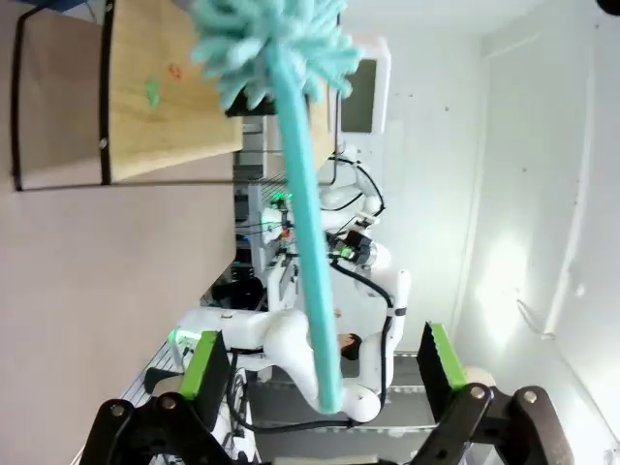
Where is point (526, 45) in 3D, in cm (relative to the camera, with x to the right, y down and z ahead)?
(169.4, -151.4, 209.5)

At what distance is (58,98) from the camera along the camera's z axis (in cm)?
34.6

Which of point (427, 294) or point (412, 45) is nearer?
point (412, 45)

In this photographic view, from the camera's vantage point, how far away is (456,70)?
3088 mm

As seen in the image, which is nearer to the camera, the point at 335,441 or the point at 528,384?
the point at 528,384

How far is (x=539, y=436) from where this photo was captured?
6.8 cm

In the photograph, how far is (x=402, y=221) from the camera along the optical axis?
3698 millimetres

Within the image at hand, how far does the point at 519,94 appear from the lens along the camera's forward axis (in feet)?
7.78

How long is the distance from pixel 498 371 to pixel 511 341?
37.0 cm

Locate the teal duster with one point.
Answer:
(291, 146)

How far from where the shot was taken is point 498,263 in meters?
2.94

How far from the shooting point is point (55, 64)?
324mm

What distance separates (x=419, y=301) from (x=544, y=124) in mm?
2500

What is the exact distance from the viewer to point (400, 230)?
3729 millimetres

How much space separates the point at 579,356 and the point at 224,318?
2023mm

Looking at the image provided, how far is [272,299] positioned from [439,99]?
2.58 m

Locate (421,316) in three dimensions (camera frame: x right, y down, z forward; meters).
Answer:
(1.331, 0.942, 4.007)

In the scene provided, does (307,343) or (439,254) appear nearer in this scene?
(307,343)
